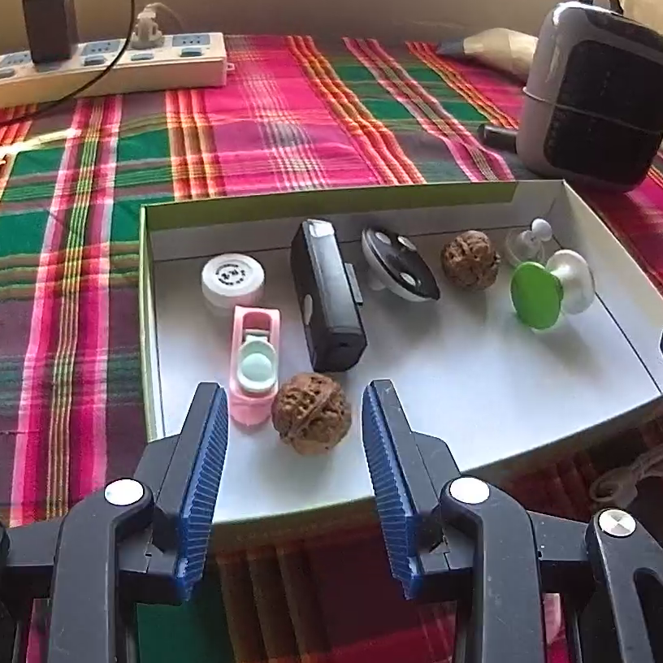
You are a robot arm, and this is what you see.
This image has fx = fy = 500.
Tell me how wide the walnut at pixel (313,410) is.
3 cm
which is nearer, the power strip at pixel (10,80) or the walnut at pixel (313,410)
the walnut
